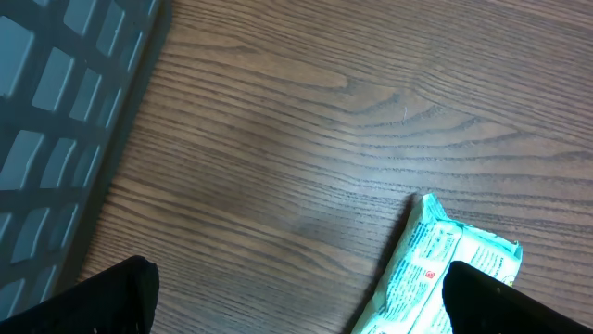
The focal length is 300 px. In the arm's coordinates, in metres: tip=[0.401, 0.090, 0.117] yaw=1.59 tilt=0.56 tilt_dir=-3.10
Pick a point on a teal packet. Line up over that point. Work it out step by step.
Teal packet: pixel (439, 241)
Spot straight below the gripper: (297, 232)
Error right in the picture: about 0.088 m
Error up in the picture: about -0.001 m
Picture right, in the arm's axes = (cos(yaw), sin(yaw)) = (cos(1.59), sin(1.59)) = (-0.019, 1.000)
Picture up, in the arm's axes = (-sin(yaw), cos(yaw)) = (-1.000, -0.019)
Move = error right * picture right + error up * picture up = 0.088 * (-0.019, 1.000) + (-0.001) * (-1.000, -0.019) = (-0.001, 0.088) m
Goal = tip + move = (0.401, 0.090) + (-0.001, 0.088) = (0.400, 0.178) m
Length of the move = sqrt((-0.001)^2 + 0.088^2) = 0.088 m
Lined up before moving (within 0.02 m)? 0.088 >= 0.02, so no
